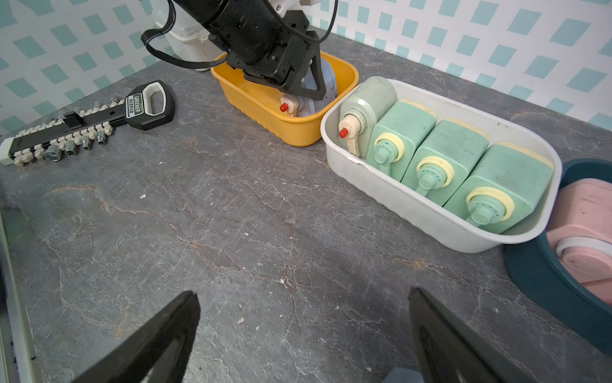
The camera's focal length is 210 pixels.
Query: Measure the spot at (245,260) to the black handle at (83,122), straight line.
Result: It's about 16.0in.
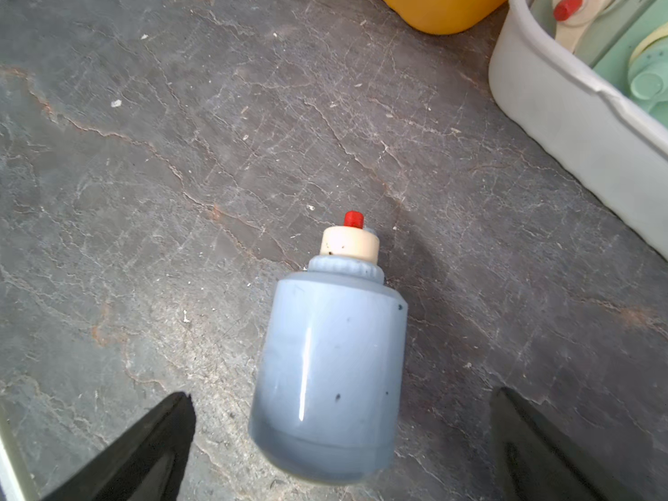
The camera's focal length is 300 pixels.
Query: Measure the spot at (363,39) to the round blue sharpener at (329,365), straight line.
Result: It's about 9.1in.
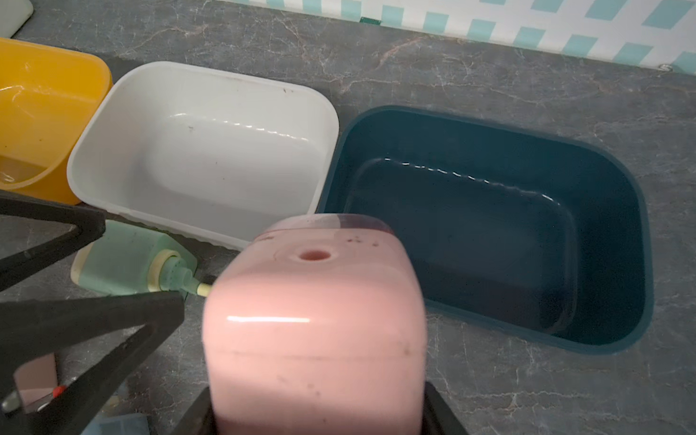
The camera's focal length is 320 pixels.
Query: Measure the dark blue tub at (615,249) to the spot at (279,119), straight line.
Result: It's about 13.2in.
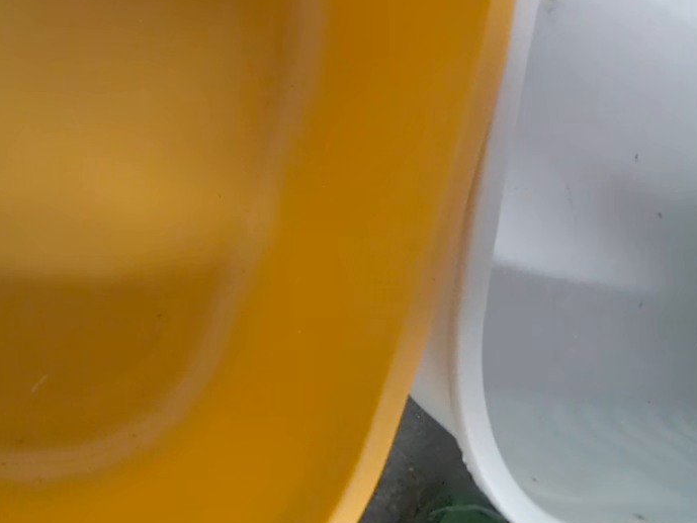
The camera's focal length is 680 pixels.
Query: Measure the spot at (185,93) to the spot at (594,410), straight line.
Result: It's about 6.4in.
